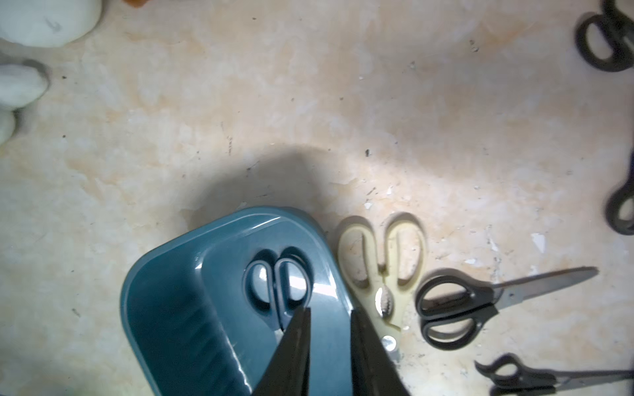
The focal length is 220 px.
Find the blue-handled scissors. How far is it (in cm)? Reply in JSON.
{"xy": [269, 296], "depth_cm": 20.5}
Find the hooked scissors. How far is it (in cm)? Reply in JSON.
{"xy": [386, 323], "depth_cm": 21.9}
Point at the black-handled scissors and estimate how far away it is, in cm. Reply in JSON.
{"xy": [476, 306], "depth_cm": 20.4}
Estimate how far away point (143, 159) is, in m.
0.216
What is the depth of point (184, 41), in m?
0.202
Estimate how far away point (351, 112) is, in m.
0.201
